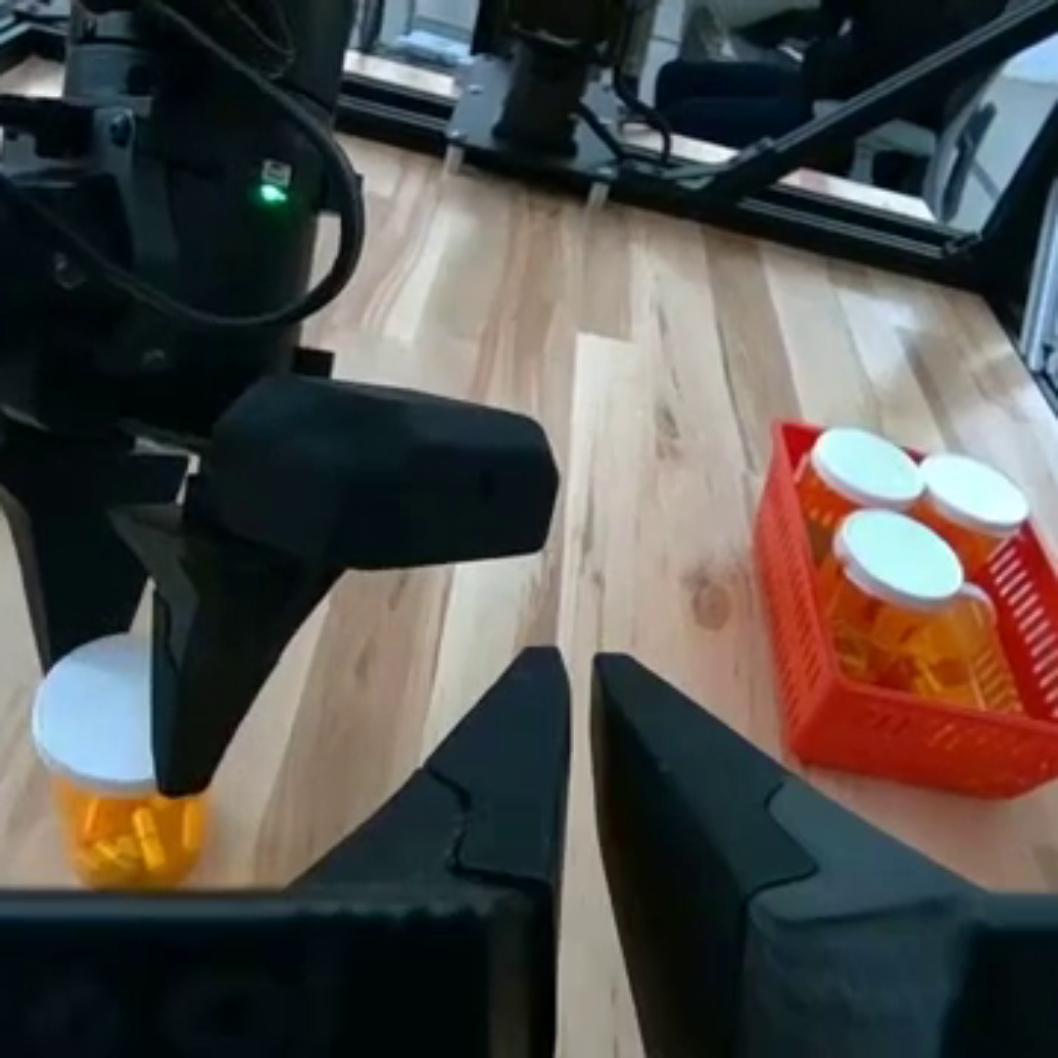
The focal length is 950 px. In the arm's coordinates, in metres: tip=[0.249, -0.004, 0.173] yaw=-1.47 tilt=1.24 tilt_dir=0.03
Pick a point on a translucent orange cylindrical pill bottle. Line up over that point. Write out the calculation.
Translucent orange cylindrical pill bottle: at (113, 771)
Where the gripper would land: below the image
Offset right in the image ~ -0.078 m
Offset up in the image ~ 0.062 m
Image right, in the arm's axes = (cos(yaw), sin(yaw)) = (cos(-1.47), sin(-1.47)) = (0.101, -0.995)
Image up, in the arm's axes = (-sin(yaw), cos(yaw)) = (0.995, 0.101)
Move = offset right * image right + offset up * image up = -0.078 * (0.101, -0.995) + 0.062 * (0.995, 0.101) = (0.054, 0.084) m
Goal = tip + move = (0.249, -0.004) + (0.054, 0.084) = (0.303, 0.080) m
Distance to move = sqrt(0.054**2 + 0.084**2) = 0.100 m
Lined up to begin with (within 0.02 m)? 0.100 >= 0.02, so no
